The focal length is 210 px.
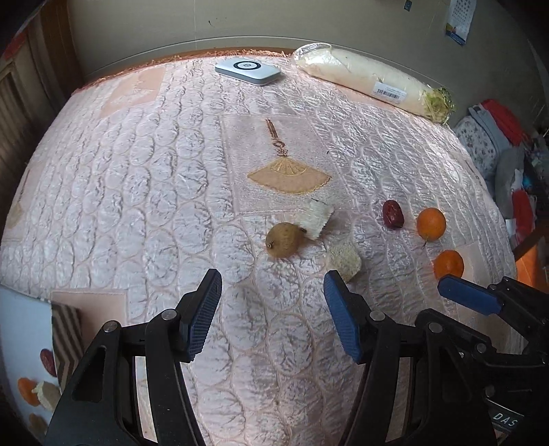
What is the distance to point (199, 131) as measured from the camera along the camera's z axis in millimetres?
203

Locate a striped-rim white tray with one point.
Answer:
[67,329]

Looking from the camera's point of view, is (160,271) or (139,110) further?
(139,110)

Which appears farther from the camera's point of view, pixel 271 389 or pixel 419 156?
pixel 419 156

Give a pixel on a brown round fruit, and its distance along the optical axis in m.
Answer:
(283, 240), 0.139 m

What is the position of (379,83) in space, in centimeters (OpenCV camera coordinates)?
(17.4, -22.6, 25.1)

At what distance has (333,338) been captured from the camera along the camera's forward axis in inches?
5.15

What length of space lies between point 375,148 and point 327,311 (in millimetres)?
200

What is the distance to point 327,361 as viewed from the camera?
0.123 metres

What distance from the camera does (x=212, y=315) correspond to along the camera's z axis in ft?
0.324

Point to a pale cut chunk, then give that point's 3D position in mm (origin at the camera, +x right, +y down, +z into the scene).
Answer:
[319, 220], at (33, -3, 144)

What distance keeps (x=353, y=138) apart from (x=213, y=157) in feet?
0.541

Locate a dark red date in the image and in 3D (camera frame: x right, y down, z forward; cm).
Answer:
(393, 213), at (10.9, -0.9, 16.7)

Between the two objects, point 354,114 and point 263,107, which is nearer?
point 263,107

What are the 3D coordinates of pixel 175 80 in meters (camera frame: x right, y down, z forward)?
(-0.152, -0.229, 0.253)

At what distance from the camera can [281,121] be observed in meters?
0.225

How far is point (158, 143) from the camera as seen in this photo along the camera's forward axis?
0.622 ft

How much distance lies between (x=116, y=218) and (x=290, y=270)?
154mm

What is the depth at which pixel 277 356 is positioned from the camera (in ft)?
0.398

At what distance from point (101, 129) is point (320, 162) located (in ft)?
0.944

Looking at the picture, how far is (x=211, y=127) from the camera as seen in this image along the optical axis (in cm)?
20.6
